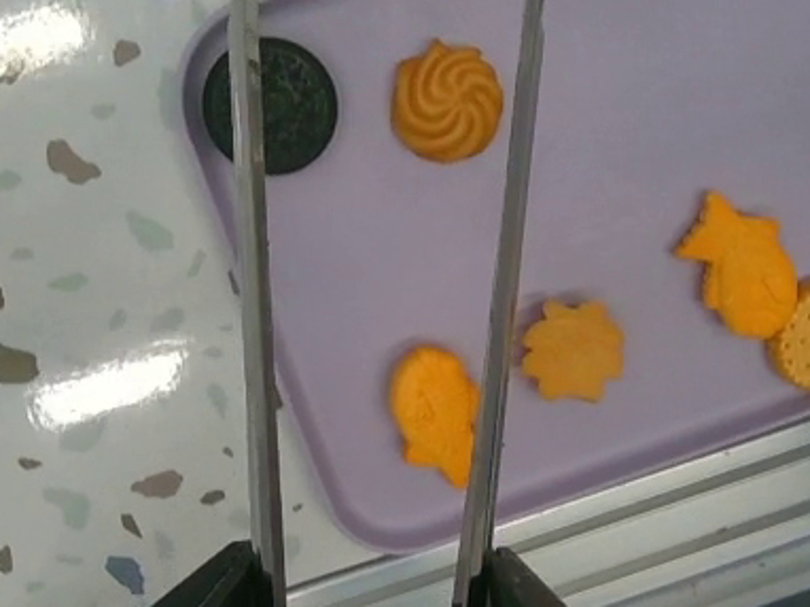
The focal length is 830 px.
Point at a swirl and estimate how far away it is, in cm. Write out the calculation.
Location: (448, 92)
Opposite edges: (440, 162), (455, 46)
Size in pixels = √((455 − 440)² + (162 − 46)²) = 117 px
True size ≈ 4.0 cm
Distance from the camera = focal length × true size ÷ size in pixels = 830 × 4.0 ÷ 117 = 28.4 cm
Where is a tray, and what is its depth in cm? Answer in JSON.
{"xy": [791, 60], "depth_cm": 31.8}
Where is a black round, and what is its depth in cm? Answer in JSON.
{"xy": [297, 88], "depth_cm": 28.4}
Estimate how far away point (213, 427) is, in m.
0.336
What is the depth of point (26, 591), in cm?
34.7
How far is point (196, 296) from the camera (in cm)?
31.7
